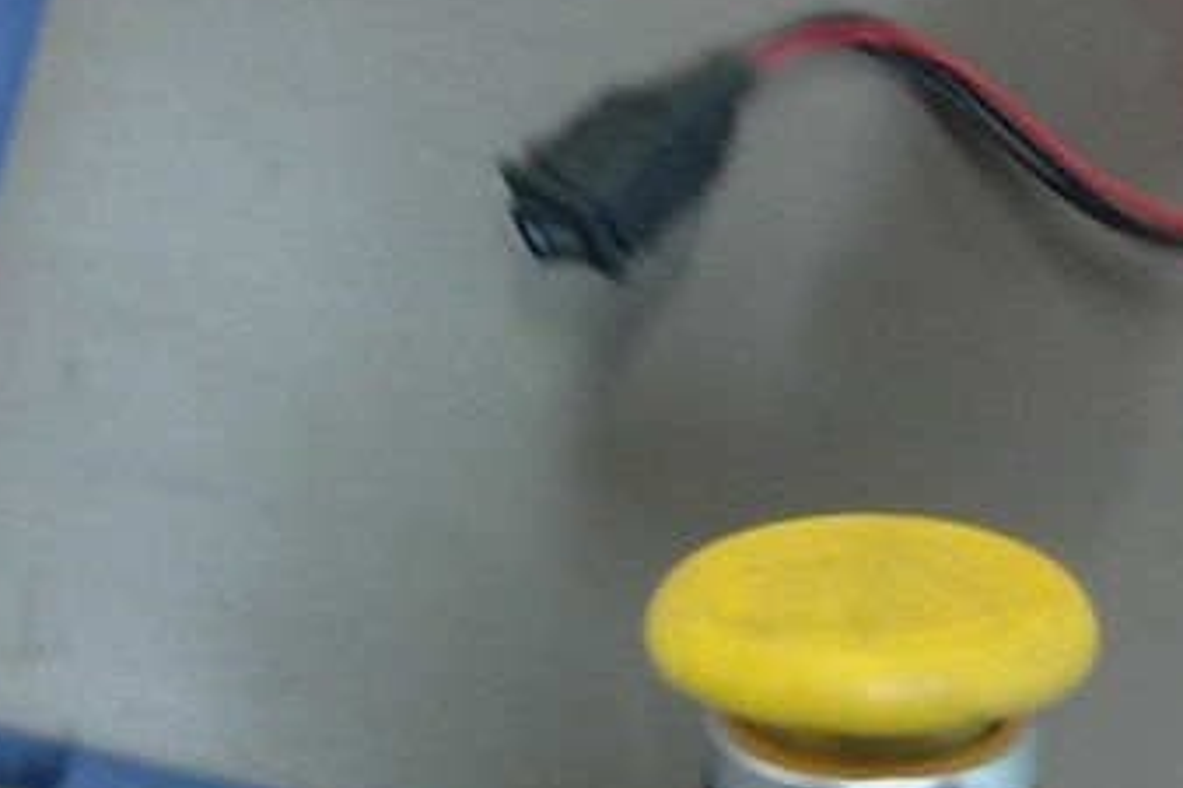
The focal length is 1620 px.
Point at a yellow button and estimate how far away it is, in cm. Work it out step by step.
Position in the image: (810, 625)
Opposite edges: (649, 626), (1097, 626)
Size in the image = 1097 - 649 = 448 px
Actual size ≈ 4.0 cm
Depth = focal length * actual size / size in the image = 1620 * 4.0 / 448 = 14.5 cm
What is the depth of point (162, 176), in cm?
23.5
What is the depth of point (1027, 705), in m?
0.139
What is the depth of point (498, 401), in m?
0.246
